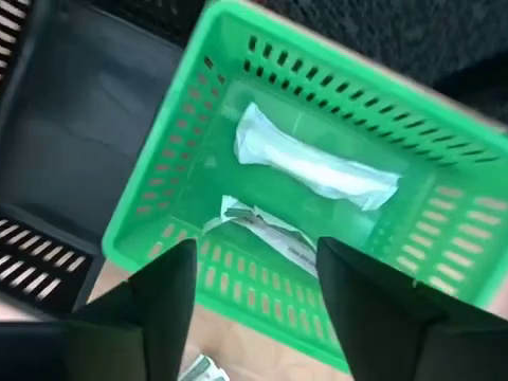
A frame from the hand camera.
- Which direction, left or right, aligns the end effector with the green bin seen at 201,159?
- Left
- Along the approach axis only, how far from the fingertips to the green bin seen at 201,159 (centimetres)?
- 8.4 cm
